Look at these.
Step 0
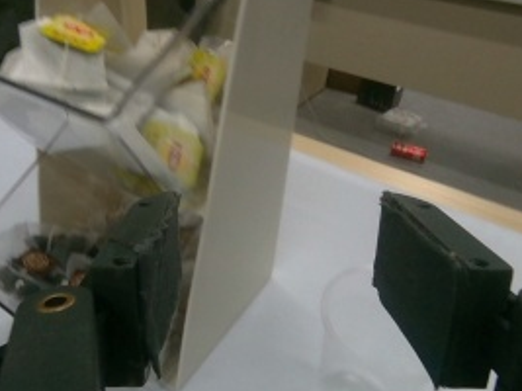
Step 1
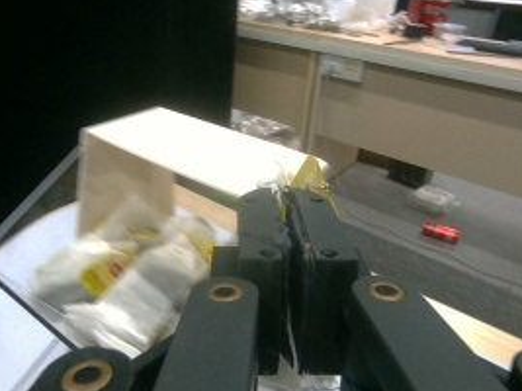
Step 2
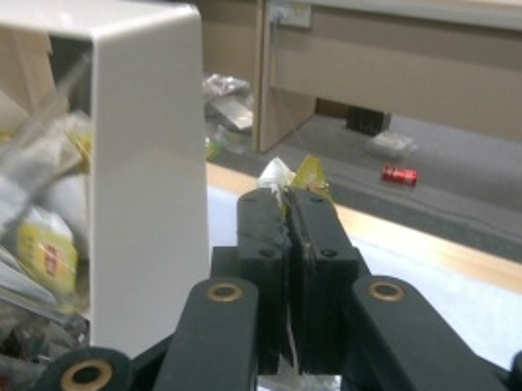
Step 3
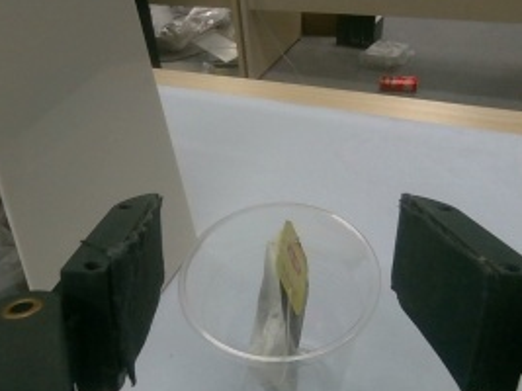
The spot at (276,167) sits thirty-four centimetres from the camera.
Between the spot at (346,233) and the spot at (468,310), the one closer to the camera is the spot at (468,310).
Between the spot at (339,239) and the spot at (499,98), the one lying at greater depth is the spot at (499,98).
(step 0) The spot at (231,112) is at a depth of twenty centimetres.
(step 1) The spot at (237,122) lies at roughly two hundred forty-eight centimetres from the camera.
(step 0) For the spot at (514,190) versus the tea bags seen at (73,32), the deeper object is the spot at (514,190).
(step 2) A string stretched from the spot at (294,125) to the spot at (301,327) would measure two hundred eight centimetres.
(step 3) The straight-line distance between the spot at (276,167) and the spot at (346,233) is nineteen centimetres.
